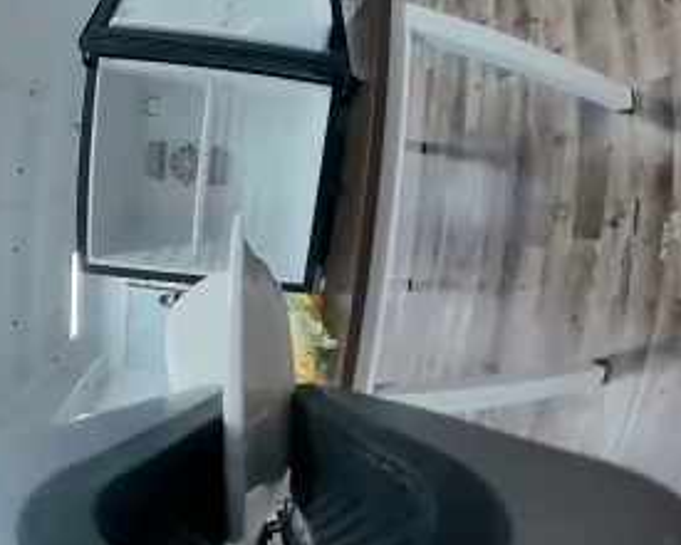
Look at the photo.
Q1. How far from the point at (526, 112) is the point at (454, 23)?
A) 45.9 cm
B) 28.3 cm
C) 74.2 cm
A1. C

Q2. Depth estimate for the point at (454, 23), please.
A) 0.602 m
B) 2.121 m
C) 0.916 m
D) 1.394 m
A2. A

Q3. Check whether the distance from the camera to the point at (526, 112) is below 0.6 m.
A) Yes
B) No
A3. B

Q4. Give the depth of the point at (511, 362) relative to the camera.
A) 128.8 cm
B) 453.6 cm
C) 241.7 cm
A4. A

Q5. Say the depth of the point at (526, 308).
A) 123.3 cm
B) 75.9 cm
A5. A

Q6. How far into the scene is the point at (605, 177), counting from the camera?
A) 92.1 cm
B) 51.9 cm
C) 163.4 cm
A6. A

